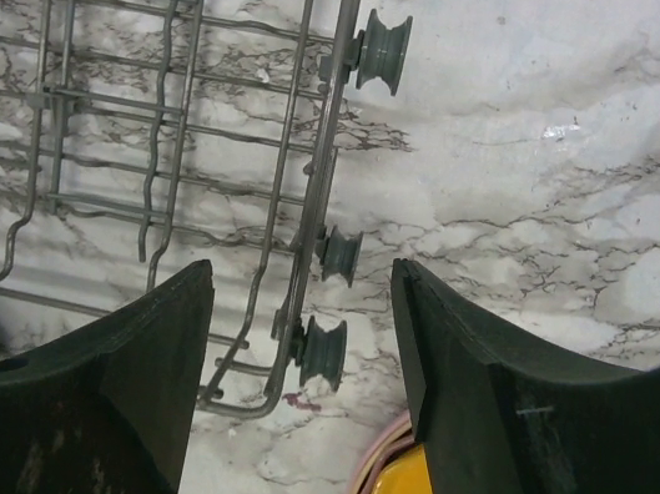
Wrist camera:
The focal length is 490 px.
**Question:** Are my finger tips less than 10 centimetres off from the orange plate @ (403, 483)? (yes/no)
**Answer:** no

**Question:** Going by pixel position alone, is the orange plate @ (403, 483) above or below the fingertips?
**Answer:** below

